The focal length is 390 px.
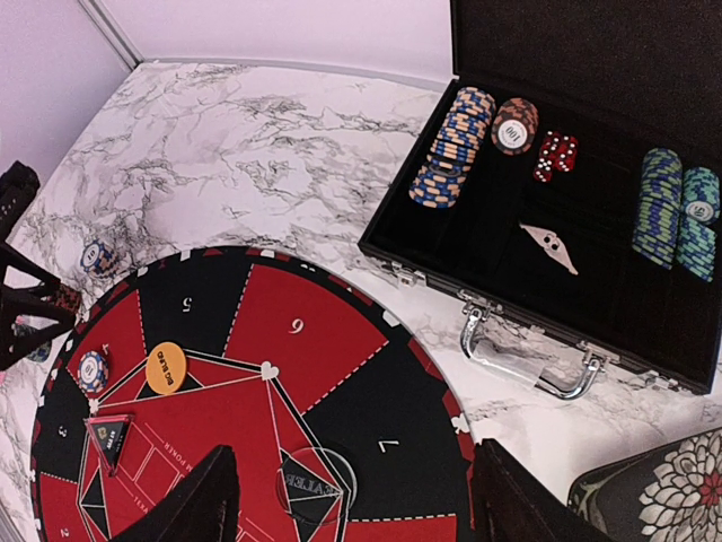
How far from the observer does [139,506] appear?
27.3 cm

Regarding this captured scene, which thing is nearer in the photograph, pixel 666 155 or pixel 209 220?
pixel 666 155

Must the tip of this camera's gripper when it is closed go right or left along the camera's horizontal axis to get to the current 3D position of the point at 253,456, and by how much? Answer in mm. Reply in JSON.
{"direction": "left", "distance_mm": 78}

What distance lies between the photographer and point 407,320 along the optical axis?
0.297 meters

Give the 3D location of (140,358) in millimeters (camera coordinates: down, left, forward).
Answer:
(88, 205, 334)

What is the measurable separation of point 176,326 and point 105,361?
0.099 m

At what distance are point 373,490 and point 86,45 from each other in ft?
2.705

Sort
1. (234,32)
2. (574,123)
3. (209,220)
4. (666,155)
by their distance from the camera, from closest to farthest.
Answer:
(666,155)
(574,123)
(209,220)
(234,32)

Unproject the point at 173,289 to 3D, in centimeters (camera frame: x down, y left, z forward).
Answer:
(2.1, 17.6, 35.7)

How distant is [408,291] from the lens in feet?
1.005

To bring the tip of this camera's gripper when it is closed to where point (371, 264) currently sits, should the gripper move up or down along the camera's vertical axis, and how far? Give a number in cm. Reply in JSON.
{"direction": "up", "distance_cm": 5.5}

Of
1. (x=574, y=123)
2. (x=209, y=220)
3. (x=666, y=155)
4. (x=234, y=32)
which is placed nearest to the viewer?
(x=666, y=155)

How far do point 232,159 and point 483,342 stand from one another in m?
0.322

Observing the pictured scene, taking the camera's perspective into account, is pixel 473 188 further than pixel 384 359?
Yes

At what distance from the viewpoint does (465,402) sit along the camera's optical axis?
26.2 cm

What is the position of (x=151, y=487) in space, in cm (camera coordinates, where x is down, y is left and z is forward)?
(19.6, 17.9, 27.9)

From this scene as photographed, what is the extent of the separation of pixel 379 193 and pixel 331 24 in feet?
0.741

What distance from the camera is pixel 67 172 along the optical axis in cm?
51.3

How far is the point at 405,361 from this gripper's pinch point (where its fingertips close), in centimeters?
19.4

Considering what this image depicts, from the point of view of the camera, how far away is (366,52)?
0.414 m

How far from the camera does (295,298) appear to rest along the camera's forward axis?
32.4cm

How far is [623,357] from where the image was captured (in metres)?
0.218

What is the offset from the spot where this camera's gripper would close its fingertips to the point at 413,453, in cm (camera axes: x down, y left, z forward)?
(8.0, -4.3, 16.0)

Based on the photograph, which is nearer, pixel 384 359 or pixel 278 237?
pixel 384 359

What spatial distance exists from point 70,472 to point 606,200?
592mm

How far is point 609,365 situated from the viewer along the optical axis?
9.65 inches

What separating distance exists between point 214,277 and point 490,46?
1.089 feet
